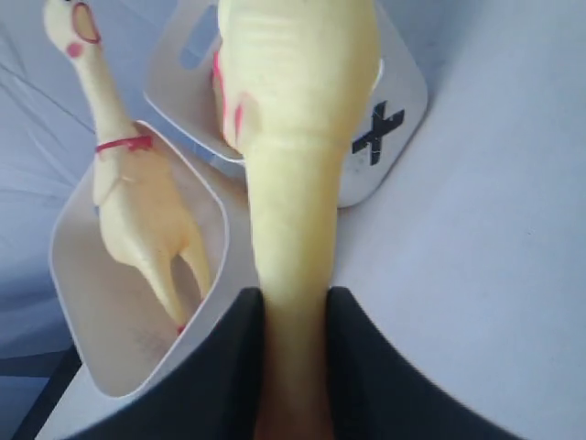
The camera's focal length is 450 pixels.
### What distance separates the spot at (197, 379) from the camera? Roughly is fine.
3 in.

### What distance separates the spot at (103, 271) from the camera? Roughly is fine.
19 in.

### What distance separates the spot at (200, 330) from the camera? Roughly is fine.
12 in.

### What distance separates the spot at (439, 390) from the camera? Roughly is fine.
3 in.

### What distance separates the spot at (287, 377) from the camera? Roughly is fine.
4 in.

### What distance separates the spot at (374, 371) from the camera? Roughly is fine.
3 in.

